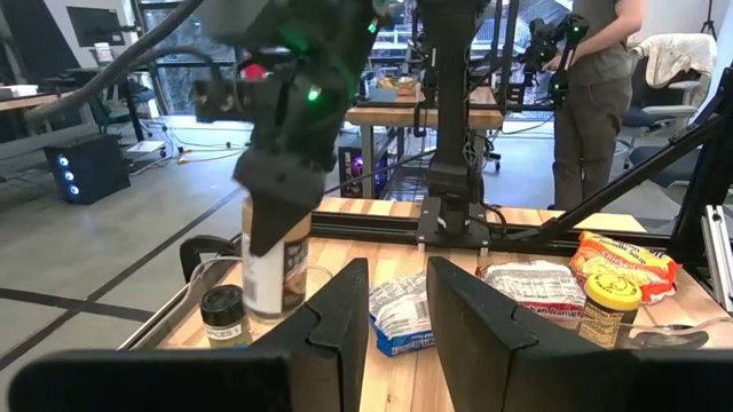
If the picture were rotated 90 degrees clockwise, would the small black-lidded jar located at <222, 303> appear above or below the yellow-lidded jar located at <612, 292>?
Above.
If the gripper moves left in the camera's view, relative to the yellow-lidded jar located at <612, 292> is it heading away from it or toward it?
Away from it.
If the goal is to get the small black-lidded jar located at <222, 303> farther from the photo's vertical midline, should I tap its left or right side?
Right.
